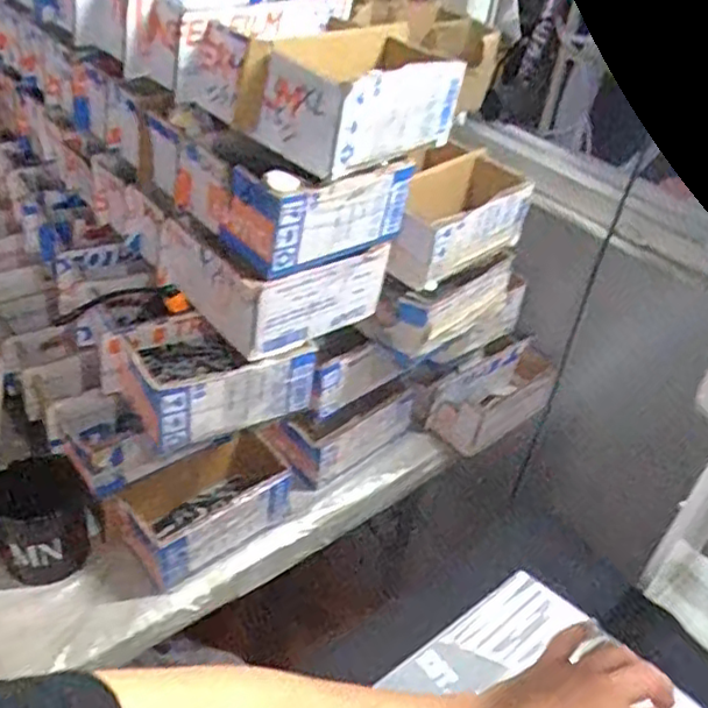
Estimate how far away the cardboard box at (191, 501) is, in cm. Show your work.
Edges: (131, 549), (277, 458)
Real size ≈ 17.5 cm
Apparent size = sqrt((277 - 131)^2 + (549 - 458)^2) = 172 px
Focal length ≈ 720 px
Depth = focal length * real size / apparent size = 720 * 17.5 / 172 = 73.3 cm
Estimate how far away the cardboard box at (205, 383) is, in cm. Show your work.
Edges: (125, 399), (313, 343)
Real size ≈ 18.1 cm
Apparent size = sqrt((313 - 125)^2 + (399 - 343)^2) = 196 px
Depth = focal length * real size / apparent size = 720 * 18.1 / 196 = 66.5 cm
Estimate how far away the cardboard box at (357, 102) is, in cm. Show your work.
Edges: (260, 102), (457, 102)
Real size ≈ 16.1 cm
Apparent size = 457 - 260 = 197 px
Depth = focal length * real size / apparent size = 720 * 16.1 / 197 = 58.8 cm
